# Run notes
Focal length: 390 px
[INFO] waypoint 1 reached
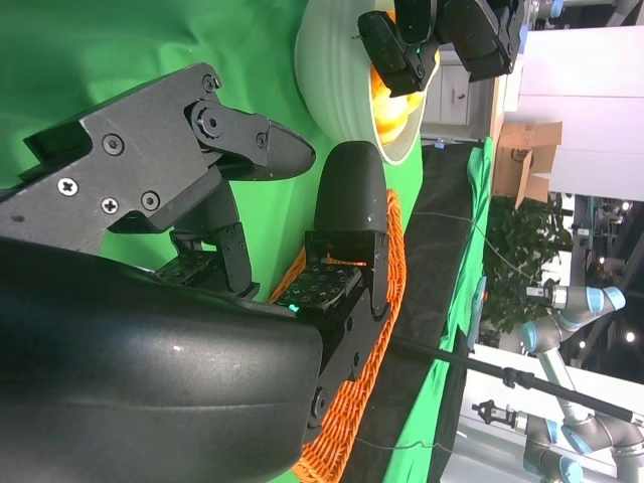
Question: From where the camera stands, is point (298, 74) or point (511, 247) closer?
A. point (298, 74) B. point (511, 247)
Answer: A.

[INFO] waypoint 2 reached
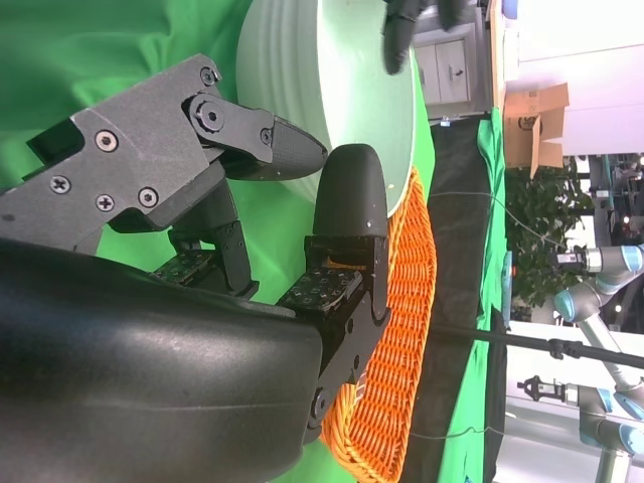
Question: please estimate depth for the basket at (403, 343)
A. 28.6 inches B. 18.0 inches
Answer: B.

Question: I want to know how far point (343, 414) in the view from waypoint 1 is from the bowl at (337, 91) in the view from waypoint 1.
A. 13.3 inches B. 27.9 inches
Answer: A.

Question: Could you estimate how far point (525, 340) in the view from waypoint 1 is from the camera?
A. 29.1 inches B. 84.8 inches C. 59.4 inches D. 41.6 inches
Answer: C.

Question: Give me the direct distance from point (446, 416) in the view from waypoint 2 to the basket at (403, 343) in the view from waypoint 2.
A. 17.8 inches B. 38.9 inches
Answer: A.

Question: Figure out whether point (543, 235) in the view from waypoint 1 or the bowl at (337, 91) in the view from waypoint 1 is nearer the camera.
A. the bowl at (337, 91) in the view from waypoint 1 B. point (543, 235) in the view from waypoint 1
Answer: A.

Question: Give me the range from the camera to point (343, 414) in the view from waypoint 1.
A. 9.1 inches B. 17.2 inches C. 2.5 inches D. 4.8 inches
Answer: B.

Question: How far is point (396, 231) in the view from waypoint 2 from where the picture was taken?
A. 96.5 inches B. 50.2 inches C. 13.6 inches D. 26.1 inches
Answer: C.

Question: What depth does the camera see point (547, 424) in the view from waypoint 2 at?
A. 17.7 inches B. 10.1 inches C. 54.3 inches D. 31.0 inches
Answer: C.

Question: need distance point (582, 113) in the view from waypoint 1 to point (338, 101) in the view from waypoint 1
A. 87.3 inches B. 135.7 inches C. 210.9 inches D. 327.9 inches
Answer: A.

